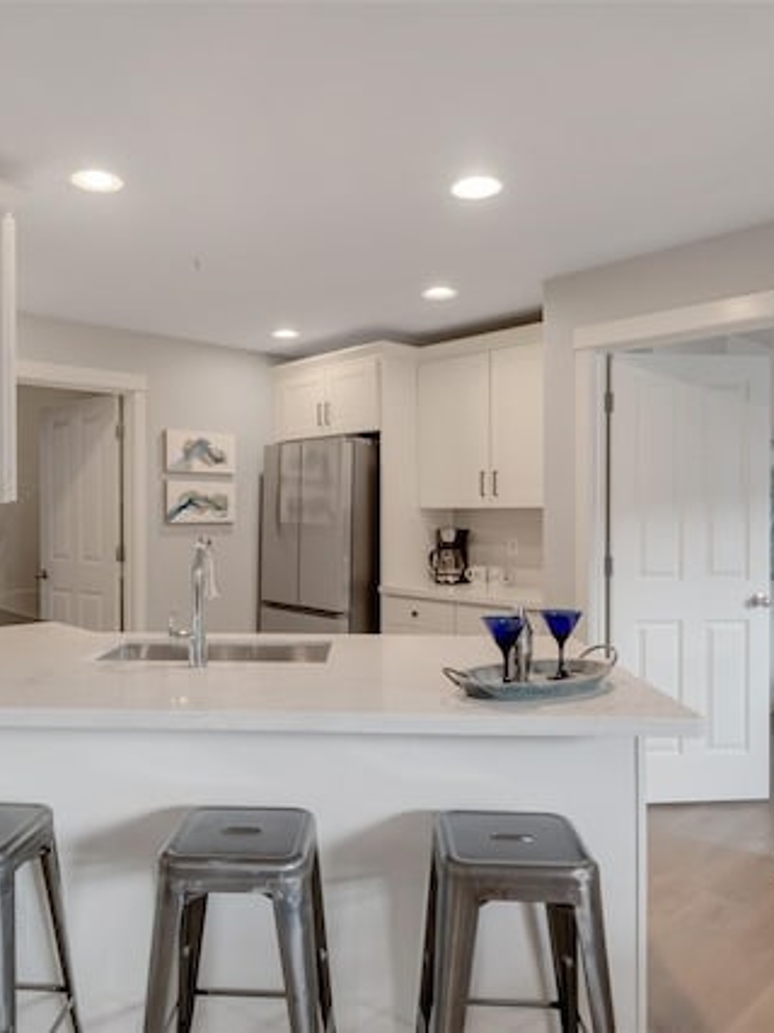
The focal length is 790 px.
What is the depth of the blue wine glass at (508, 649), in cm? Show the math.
Endpoints: (496, 613), (518, 681)
Actual size ≈ 15.8 cm
Size in the image = sqrt((518 - 496)^2 + (681 - 613)^2) = 71 px
Depth = focal length * actual size / size in the image = 790 * 15.8 / 71 = 175.8 cm
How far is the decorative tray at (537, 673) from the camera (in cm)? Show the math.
Endpoints: (448, 681), (616, 657)
Actual size ≈ 36.9 cm
Size in the image = sqrt((616 - 448)^2 + (681 - 657)^2) = 170 px
Depth = focal length * actual size / size in the image = 790 * 36.9 / 170 = 171.5 cm
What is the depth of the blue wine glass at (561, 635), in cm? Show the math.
Endpoints: (549, 608), (565, 678)
Actual size ≈ 16.3 cm
Size in the image = sqrt((565 - 549)^2 + (678 - 608)^2) = 72 px
Depth = focal length * actual size / size in the image = 790 * 16.3 / 72 = 178.8 cm
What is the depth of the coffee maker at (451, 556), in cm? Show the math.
Endpoints: (449, 526), (449, 585)
Actual size ≈ 33.7 cm
Size in the image = 585 - 526 = 59 px
Depth = focal length * actual size / size in the image = 790 * 33.7 / 59 = 451.2 cm
